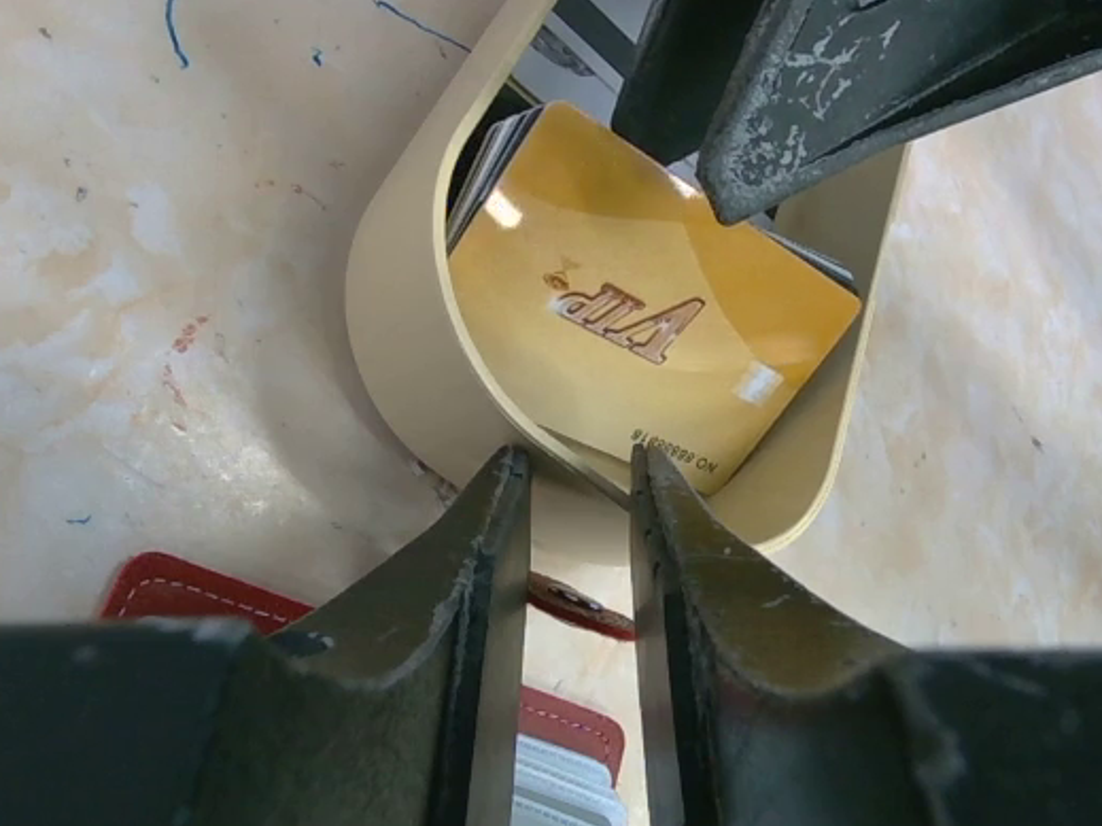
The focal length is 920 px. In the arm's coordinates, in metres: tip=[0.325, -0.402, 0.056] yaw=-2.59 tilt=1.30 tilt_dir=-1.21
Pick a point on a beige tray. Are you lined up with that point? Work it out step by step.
Beige tray: pixel (453, 417)
Where the gripper would land, going straight down: (577, 467)
Error right in the image ~ -0.019 m
Error up in the image ~ 0.008 m
Image right, in the arm's axes = (cos(yaw), sin(yaw)) = (cos(-2.59), sin(-2.59)) = (-0.852, -0.524)
Image up, in the arm's axes = (-sin(yaw), cos(yaw)) = (0.524, -0.852)
Move = error right * image right + error up * image up = -0.019 * (-0.852, -0.524) + 0.008 * (0.524, -0.852) = (0.020, 0.003) m
Goal = tip + move = (0.325, -0.402) + (0.020, 0.003) = (0.345, -0.399) m
Distance to move = sqrt(0.020**2 + 0.003**2) = 0.02022 m
Lined up (within 0.02 m)? 0.02022 >= 0.02, so no
